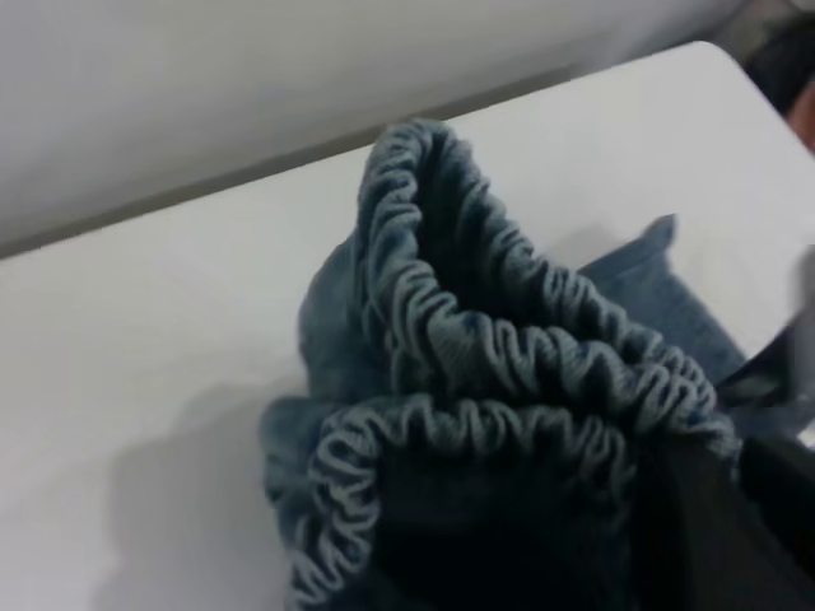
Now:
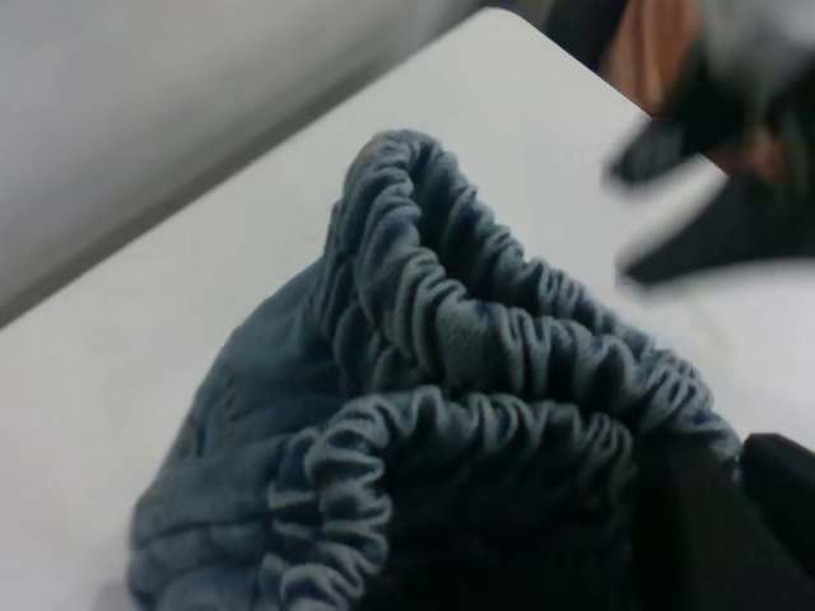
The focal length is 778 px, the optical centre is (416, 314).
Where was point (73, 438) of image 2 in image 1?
[302, 292]
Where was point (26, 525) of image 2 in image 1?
[252, 351]
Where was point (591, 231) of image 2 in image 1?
[785, 263]
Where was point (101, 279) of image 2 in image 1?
[347, 166]
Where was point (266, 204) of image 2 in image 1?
[496, 147]
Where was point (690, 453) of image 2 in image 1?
on the gripper
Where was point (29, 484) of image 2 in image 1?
[261, 318]
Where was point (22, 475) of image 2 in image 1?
[256, 308]
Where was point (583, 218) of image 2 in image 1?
[780, 250]
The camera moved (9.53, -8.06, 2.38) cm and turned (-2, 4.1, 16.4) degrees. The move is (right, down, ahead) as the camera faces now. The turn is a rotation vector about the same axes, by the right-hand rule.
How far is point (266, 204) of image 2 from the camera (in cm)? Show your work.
In image 1: (496, 147)
Lens distortion: small
Corrected for the turn = (496, 147) rotated by (2, -4.1, -16.4) degrees = (387, 111)
Shift in x = 387 - 266 = 121 px
Pixels from centre = 387 - 416 = -29 px
Depth = (focal length * move right - pixels from centre * move ahead) / shift = (778 * 9.53 - (-29) * 2.38) / 121 = (7414.34 - (-69.02)) / 121 = 7483.36 / 121 = 61.8 cm
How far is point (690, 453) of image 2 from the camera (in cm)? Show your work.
In image 1: it moves with the camera, so can't triangulate
Estimated depth ≈ 11.4 cm
